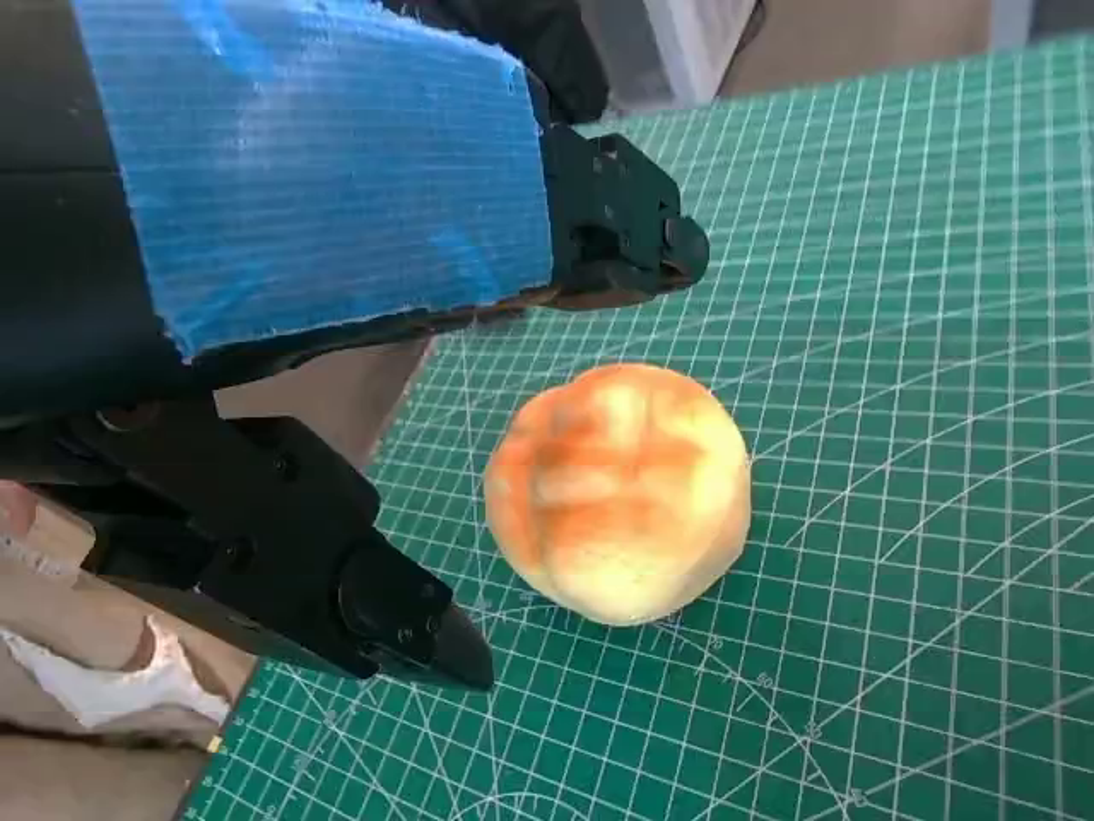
Before I do anything, I need to know how wide the round bread roll seen at <619, 491> is.
[A] 5.7 inches
[B] 2.9 inches
[C] 11.3 inches

B

How much distance separates the camera from the round bread roll seen at <619, 491>?
[A] 1.5 inches
[B] 6.7 inches
[C] 3.2 inches
[D] 14.1 inches

B

